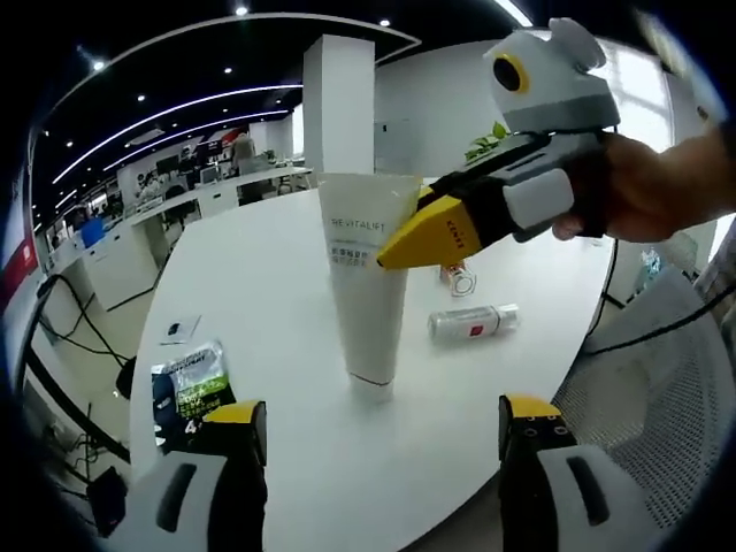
Does the green packet near (x=184, y=391) appear deeper in the image than pixel (x=506, y=327)?
A. No
B. Yes

A

Does the tube near (x=370, y=282) appear deeper in the image than the table near (x=265, y=265)?
A. No
B. Yes

A

Does pixel (x=429, y=99) appear deeper in the image than pixel (x=202, y=225)?
A. No
B. Yes

B

Does pixel (x=512, y=211) appear deeper in the image than pixel (x=415, y=347)?
A. No
B. Yes

A

Does pixel (x=366, y=138) appear deeper in the image than pixel (x=280, y=406)?
A. No
B. Yes

B

